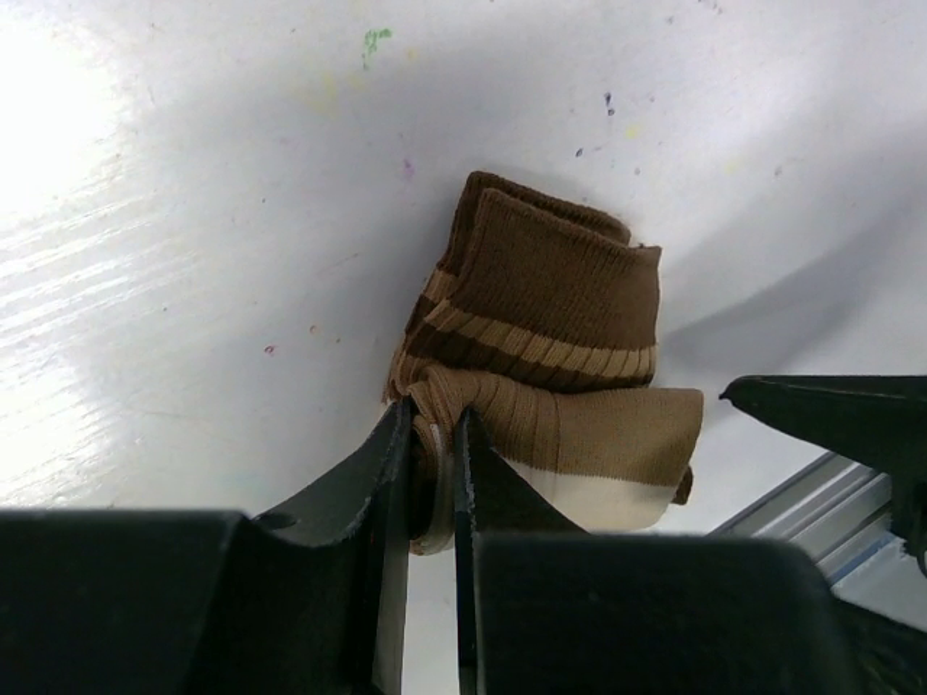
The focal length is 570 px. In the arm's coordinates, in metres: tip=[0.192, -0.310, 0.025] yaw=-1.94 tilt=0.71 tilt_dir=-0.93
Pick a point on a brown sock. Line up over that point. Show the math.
Brown sock: pixel (590, 217)
Where the gripper would land: (438, 418)
Gap right in the image ≈ 0.046 m
Gap up in the image ≈ 0.051 m
Image right, in the arm's axes = (cos(yaw), sin(yaw)) = (cos(-1.94), sin(-1.94)) = (-0.361, -0.933)
Image up, in the arm's axes = (-sin(yaw), cos(yaw)) = (0.933, -0.361)
Move = gap right × image right + gap up × image up = 0.046 × (-0.361, -0.933) + 0.051 × (0.933, -0.361) = (0.031, -0.061) m
New position = tip + move = (0.192, -0.310) + (0.031, -0.061) = (0.223, -0.371) m
Length of the move = √(0.031² + (-0.061)²) = 0.068 m
Lined up before moving (within 0.02 m)? 0.068 ≥ 0.02, so no
